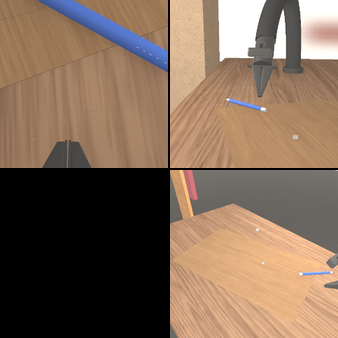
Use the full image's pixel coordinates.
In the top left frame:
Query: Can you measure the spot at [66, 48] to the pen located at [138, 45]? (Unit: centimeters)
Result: about 4.1 cm
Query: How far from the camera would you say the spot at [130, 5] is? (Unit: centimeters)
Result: about 14.5 cm
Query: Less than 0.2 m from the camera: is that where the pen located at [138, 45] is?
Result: yes
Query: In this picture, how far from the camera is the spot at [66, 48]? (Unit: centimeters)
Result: about 13.4 cm
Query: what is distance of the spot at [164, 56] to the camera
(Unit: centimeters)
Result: about 12.5 cm
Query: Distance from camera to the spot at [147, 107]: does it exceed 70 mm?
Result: yes
